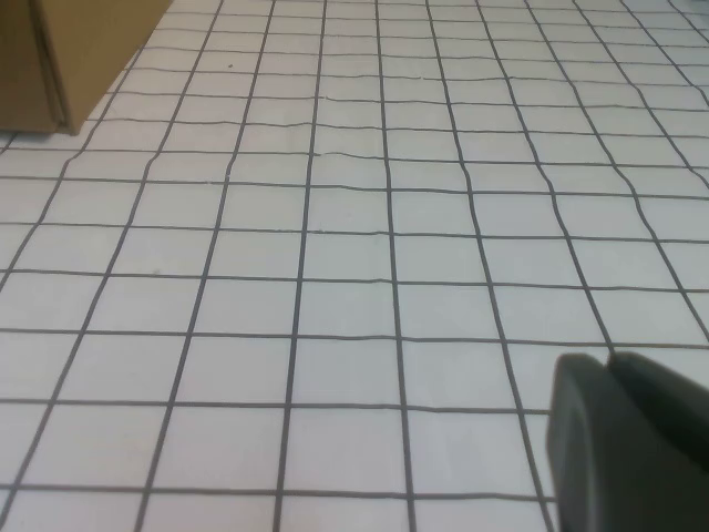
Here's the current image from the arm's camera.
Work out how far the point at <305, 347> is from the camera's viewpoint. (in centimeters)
32.1
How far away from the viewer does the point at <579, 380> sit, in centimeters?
10.3
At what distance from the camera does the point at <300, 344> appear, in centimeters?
32.2
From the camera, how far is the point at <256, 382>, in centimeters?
30.3
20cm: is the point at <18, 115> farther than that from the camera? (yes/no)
yes
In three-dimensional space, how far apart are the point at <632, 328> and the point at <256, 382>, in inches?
7.5
